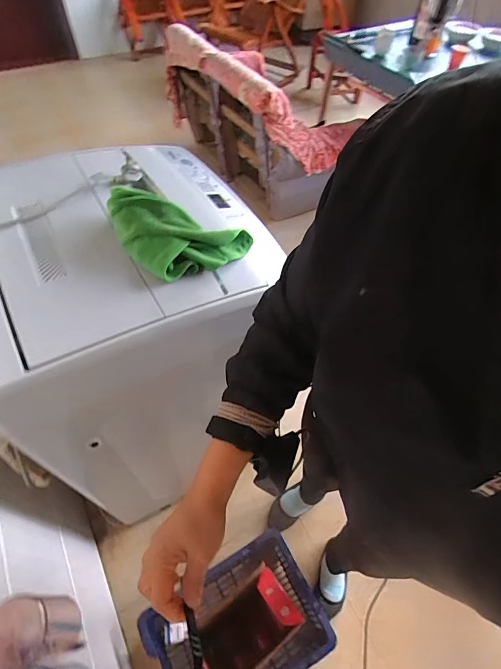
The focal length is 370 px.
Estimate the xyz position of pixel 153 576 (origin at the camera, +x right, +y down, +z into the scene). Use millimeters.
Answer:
(-96, 238, 363)

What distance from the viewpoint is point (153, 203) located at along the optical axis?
0.573 metres

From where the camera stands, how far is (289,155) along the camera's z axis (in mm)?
1623

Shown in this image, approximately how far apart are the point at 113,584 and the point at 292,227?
175.0 cm

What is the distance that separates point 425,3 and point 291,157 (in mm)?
757

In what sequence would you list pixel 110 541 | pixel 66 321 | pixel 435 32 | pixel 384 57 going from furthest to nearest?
pixel 384 57 → pixel 435 32 → pixel 110 541 → pixel 66 321

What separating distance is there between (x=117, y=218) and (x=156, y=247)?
9.2 centimetres

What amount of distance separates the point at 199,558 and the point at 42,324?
368 mm

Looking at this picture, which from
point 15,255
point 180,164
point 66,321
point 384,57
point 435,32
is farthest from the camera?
point 384,57

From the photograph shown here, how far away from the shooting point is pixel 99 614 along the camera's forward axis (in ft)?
3.310

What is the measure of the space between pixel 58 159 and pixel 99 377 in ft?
1.641

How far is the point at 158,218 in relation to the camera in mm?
565

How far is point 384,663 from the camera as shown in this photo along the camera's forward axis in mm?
1032

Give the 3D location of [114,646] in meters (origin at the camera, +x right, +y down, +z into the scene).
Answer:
(-0.363, 0.834, 0.988)

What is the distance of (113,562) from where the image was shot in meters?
1.152

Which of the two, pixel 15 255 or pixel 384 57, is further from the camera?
pixel 384 57

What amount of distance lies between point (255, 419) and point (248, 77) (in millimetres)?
1649

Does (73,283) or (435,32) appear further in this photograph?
(435,32)

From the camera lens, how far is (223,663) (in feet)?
3.077

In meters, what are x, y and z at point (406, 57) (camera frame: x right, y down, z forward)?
(0.635, -1.123, 1.501)

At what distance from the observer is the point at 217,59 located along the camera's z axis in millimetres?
1642

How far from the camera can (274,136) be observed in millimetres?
1580

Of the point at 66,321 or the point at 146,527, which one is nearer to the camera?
the point at 66,321
